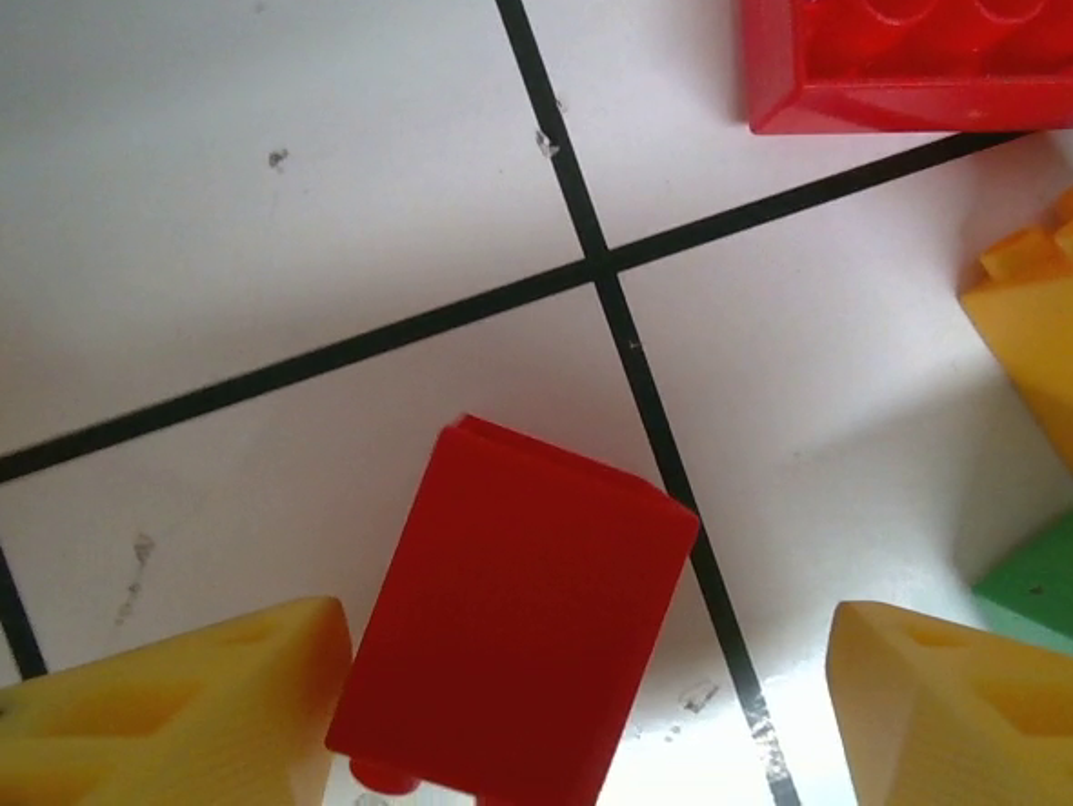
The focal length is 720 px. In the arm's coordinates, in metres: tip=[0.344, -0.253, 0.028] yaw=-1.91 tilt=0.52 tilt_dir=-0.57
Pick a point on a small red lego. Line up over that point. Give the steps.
Small red lego: at (510, 617)
Where the gripper would land: (589, 635)
Offset right in the picture ≈ -0.011 m
Offset up in the picture ≈ 0.006 m
Picture right, in the arm's axes = (cos(yaw), sin(yaw)) = (cos(-1.91), sin(-1.91)) = (-0.333, -0.943)
Picture up, in the arm's axes = (-sin(yaw), cos(yaw)) = (0.943, -0.333)
Move = offset right × picture right + offset up × picture up = -0.011 × (-0.333, -0.943) + 0.006 × (0.943, -0.333) = (0.009, 0.008) m
Goal = tip + move = (0.344, -0.253) + (0.009, 0.008) = (0.353, -0.245) m
Distance to move = √(0.009² + 0.008²) = 0.012 m
Lined up before moving (within 0.02 m)? 0.012 < 0.02, so yes
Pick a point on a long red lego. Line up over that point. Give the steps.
Long red lego: at (946, 24)
Where the gripper would land: (589, 635)
Offset right in the picture ≈ 0.048 m
Offset up in the picture ≈ 0.081 m
Picture right, in the arm's axes = (cos(yaw), sin(yaw)) = (cos(-1.91), sin(-1.91)) = (-0.333, -0.943)
Picture up, in the arm's axes = (-sin(yaw), cos(yaw)) = (0.943, -0.333)
Move = offset right × picture right + offset up × picture up = 0.048 × (-0.333, -0.943) + 0.081 × (0.943, -0.333) = (0.060, -0.072) m
Goal = tip + move = (0.344, -0.253) + (0.060, -0.072) = (0.404, -0.325) m
Distance to move = √(0.060² + (-0.072)²) = 0.094 m
Lined up before moving (within 0.02 m)? 0.094 ≥ 0.02, so no
